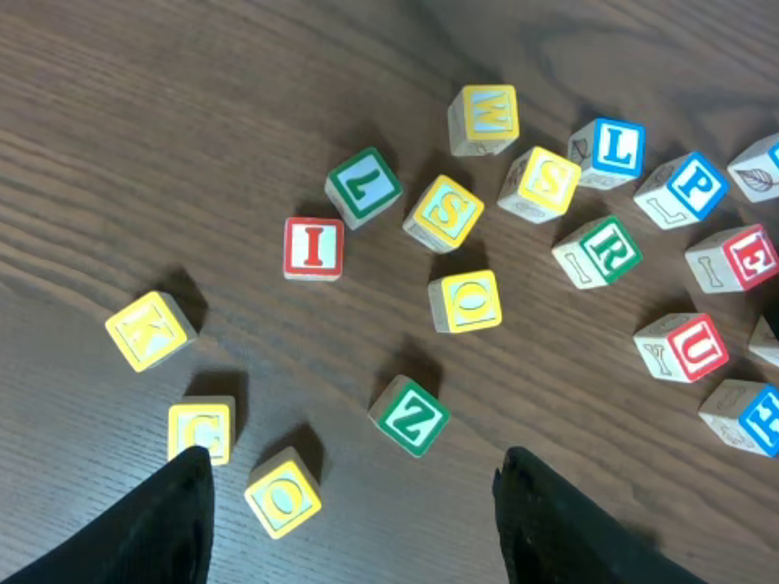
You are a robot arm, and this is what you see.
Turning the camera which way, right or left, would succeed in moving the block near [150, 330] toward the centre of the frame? Left
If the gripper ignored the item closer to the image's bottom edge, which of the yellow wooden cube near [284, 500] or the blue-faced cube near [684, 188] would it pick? The blue-faced cube
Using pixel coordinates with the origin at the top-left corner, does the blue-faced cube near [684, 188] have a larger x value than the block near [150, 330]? Yes
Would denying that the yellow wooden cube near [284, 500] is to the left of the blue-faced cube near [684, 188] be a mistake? Yes
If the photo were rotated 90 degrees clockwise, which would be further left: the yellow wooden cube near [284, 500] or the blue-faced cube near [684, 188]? The yellow wooden cube
